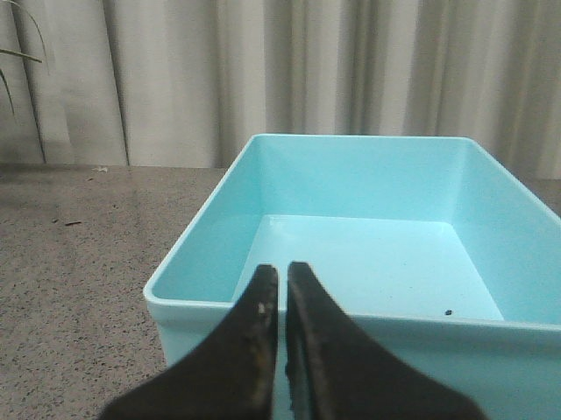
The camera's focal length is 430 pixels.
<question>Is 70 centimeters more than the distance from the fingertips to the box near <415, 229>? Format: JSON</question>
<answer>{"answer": true}</answer>
